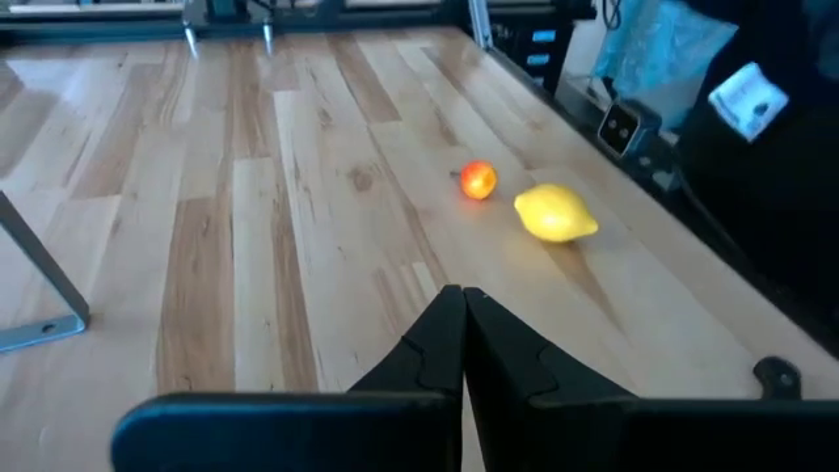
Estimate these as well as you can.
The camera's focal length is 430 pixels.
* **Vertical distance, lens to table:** 22.8cm.
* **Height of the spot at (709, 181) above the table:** 2.6cm.
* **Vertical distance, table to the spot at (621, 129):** 3.4cm.
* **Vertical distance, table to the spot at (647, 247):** 0.0cm.
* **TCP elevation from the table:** 14.0cm.
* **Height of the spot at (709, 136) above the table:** 5.5cm.
